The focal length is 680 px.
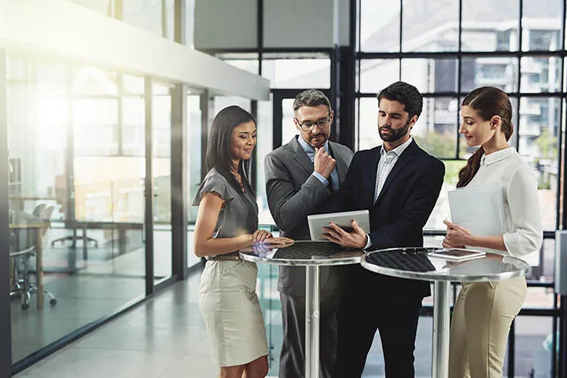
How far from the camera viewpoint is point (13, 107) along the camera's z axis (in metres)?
4.30

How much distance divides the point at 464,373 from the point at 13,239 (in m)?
2.95

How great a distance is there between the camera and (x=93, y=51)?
179 inches

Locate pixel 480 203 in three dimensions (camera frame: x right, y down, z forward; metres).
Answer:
(0.76, 0.05, 2.60)

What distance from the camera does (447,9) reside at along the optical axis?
32.1 feet

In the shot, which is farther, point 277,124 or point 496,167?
point 277,124

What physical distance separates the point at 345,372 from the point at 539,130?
25.6 ft

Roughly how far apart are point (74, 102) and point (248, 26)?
489 cm

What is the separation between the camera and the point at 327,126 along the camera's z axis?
2944 mm

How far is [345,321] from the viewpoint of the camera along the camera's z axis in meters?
2.71

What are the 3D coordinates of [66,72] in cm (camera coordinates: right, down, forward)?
(-158, -85, 494)

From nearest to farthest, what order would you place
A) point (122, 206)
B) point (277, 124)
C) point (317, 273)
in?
1. point (317, 273)
2. point (122, 206)
3. point (277, 124)

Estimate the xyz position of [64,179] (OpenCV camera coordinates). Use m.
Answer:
(-1.61, -0.07, 4.97)

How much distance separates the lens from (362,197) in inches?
110

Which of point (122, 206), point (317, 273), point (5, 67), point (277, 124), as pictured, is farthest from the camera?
point (277, 124)

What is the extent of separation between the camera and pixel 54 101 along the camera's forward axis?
4850 millimetres

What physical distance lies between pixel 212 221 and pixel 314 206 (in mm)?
447

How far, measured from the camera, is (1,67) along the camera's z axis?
3.98 m

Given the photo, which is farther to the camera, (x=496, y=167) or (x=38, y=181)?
(x=38, y=181)

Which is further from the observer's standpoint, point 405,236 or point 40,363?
point 40,363

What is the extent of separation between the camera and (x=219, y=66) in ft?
24.4

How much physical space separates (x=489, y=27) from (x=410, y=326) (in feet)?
26.3

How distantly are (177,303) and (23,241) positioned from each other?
2.22 m
